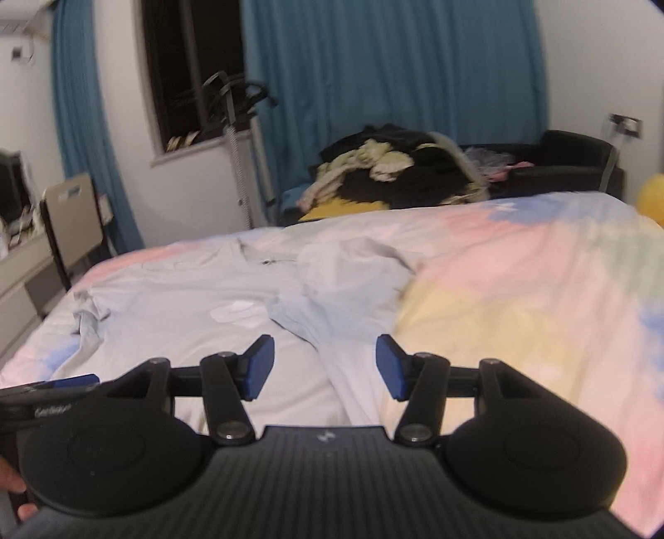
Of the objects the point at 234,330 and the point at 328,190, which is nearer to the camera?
the point at 234,330

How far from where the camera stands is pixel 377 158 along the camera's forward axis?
123.1 cm

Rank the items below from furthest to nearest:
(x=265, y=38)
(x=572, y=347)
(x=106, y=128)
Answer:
(x=106, y=128) > (x=265, y=38) > (x=572, y=347)

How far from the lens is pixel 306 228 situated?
0.66 meters

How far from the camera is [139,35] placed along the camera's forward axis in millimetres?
1237

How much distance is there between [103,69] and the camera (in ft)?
4.17

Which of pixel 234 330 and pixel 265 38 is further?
pixel 265 38

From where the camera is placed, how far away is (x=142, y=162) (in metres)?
1.59

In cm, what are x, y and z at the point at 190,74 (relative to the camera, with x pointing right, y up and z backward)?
(-80.6, 116.5, -147.6)

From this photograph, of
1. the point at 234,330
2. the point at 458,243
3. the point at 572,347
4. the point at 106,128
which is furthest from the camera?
the point at 106,128

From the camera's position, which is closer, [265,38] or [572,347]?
[572,347]

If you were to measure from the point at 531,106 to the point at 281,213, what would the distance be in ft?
5.20

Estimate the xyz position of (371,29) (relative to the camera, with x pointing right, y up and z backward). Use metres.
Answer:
(0.240, 1.209, -1.216)

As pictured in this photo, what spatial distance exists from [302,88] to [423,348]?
148.4cm

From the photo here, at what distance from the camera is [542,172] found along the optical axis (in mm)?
855

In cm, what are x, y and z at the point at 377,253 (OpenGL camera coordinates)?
(8.7, 2.2, -50.5)

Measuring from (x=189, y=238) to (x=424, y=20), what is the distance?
1865 millimetres

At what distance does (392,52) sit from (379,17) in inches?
8.53

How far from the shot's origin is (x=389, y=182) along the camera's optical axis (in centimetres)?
115.1

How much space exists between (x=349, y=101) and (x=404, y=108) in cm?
28.7

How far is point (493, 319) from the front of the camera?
13.05 inches

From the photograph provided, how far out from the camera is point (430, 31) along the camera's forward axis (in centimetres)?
119.2

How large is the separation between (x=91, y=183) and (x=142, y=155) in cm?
58.4
